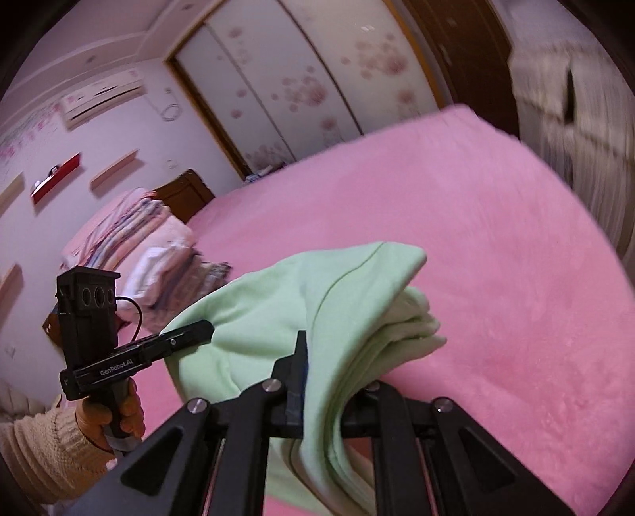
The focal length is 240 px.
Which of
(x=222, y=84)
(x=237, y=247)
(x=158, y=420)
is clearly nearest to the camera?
(x=158, y=420)

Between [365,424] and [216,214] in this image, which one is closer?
[365,424]

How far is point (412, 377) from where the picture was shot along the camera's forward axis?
8.50 inches

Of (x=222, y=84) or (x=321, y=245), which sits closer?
(x=321, y=245)

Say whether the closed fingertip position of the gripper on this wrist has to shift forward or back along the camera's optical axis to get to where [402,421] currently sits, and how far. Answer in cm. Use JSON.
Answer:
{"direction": "back", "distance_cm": 7.2}

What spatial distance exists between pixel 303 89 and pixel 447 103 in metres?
1.20

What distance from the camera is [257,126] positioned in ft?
6.47

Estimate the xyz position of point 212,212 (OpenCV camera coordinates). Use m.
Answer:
(-0.789, -0.448, 1.636)

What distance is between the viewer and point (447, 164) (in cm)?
49.7

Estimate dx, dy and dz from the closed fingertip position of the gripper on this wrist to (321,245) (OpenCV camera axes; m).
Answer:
(0.004, -0.095, 0.380)

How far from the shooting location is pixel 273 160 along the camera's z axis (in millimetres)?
2215

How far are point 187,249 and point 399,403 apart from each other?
566mm

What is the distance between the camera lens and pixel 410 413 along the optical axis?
0.210 ft

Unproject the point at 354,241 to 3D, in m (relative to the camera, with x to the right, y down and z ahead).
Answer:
(0.067, -0.061, 0.458)

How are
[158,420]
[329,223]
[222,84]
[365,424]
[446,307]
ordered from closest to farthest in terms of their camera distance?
[365,424] → [446,307] → [158,420] → [329,223] → [222,84]

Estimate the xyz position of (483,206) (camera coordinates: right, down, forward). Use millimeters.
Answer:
(279, -114, 330)

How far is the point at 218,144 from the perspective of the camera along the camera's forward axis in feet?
7.11

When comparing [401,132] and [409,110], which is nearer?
[401,132]

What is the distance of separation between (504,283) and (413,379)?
0.515 feet

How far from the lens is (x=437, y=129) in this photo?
0.74 meters

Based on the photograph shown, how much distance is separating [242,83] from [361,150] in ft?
5.44

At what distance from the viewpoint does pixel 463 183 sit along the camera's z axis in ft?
1.33

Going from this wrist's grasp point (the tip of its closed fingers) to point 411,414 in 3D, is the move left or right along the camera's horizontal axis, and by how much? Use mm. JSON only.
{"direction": "right", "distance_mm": 28}

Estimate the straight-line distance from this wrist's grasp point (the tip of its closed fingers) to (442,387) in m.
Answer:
0.15

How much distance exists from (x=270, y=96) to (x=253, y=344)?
2.29 m

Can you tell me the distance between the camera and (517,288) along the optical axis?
8.31 inches

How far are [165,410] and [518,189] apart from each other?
0.79 m
